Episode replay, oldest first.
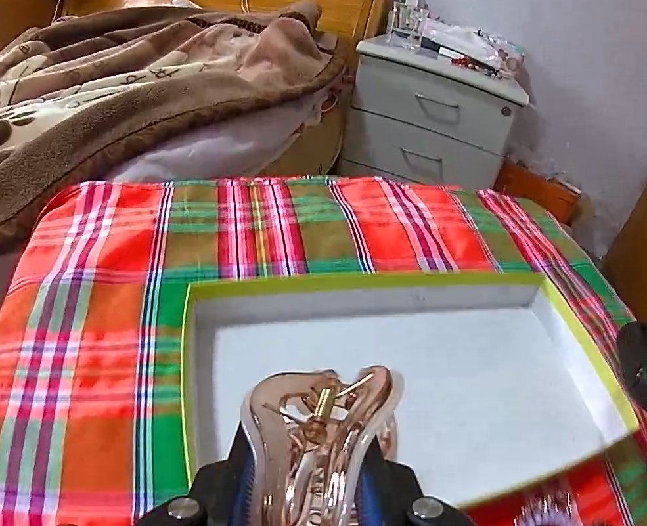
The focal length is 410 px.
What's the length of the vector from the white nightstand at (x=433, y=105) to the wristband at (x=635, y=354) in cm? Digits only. 80.5
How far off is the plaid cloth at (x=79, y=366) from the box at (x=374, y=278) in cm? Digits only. 19.6
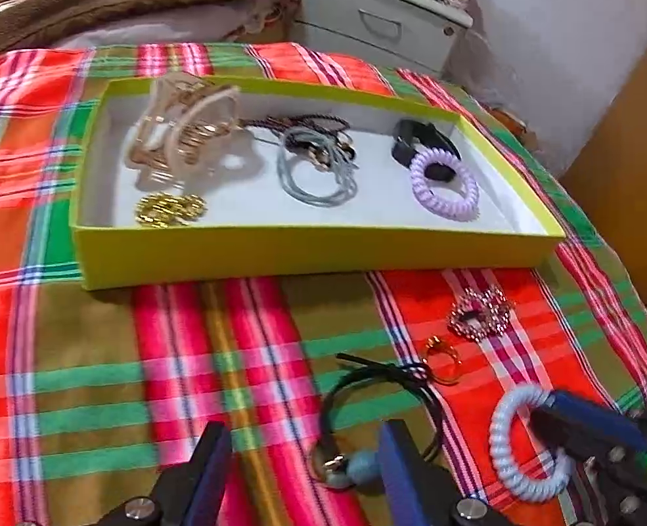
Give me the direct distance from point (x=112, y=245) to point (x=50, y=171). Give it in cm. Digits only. 10.6
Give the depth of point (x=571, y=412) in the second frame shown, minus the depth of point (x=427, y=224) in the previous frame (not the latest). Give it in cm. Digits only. -22.5
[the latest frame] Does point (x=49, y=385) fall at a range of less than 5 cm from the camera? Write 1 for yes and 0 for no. 0
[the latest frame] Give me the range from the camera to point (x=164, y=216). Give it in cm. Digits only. 17.9
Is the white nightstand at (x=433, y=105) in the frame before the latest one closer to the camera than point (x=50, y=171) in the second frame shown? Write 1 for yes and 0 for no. 0
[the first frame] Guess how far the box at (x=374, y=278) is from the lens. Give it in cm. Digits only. 26.6
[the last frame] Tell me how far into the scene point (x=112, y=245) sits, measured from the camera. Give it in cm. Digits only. 13.4
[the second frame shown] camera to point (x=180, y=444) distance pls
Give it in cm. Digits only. 12.0
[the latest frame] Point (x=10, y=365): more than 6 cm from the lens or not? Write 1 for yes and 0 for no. 1
